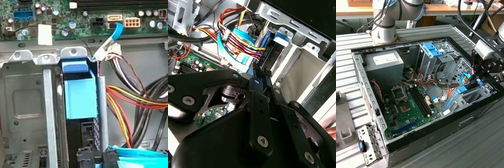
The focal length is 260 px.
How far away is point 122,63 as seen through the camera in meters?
0.309

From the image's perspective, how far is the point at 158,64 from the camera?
34.2cm

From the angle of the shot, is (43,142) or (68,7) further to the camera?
(43,142)

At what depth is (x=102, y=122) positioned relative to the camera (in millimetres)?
187

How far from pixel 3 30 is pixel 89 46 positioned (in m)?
0.104

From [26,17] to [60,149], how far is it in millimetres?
173

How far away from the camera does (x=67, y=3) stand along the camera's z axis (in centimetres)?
30.1

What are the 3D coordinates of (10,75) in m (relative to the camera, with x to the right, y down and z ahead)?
(-0.090, -0.011, 0.319)

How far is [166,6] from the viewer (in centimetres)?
31.4

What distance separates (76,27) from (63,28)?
16mm

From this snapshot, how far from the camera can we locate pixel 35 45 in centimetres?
31.1

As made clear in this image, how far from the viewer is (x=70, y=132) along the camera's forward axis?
0.182 meters

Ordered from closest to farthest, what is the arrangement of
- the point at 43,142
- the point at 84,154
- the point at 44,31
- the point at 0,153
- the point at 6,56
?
1. the point at 84,154
2. the point at 44,31
3. the point at 0,153
4. the point at 6,56
5. the point at 43,142

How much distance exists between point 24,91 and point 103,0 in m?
0.146

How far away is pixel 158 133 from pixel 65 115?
0.192 meters

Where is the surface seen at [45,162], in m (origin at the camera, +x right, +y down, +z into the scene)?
(-0.041, 0.085, 0.286)

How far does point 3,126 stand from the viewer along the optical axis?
325mm

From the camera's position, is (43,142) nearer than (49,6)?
No

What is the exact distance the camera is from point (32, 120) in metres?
0.331

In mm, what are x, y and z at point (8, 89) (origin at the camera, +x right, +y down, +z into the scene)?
(-94, 6, 321)

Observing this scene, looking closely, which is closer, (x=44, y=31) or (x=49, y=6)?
(x=44, y=31)

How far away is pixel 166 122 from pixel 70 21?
185 millimetres

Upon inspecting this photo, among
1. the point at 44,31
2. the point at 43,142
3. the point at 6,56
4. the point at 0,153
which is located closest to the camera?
the point at 44,31
